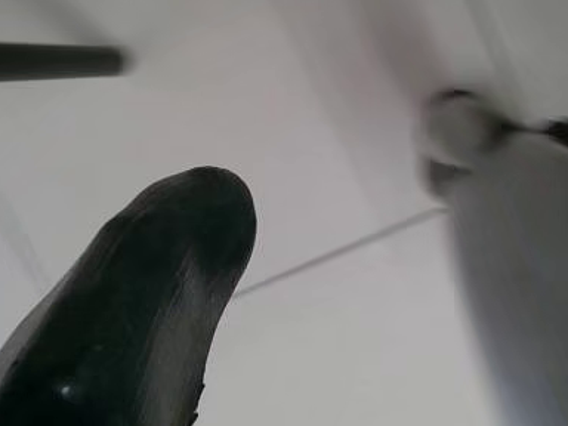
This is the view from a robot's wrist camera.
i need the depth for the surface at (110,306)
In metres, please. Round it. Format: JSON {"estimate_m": 0.07}
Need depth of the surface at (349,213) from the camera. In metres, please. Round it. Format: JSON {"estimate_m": 0.63}
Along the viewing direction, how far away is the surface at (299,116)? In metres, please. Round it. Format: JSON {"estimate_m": 0.62}
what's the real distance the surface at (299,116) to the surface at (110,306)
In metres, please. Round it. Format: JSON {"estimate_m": 0.56}
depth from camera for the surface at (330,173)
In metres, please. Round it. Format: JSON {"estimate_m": 0.62}
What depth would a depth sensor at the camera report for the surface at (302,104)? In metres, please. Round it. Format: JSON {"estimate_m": 0.62}
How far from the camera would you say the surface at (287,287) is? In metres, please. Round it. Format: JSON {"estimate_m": 0.67}
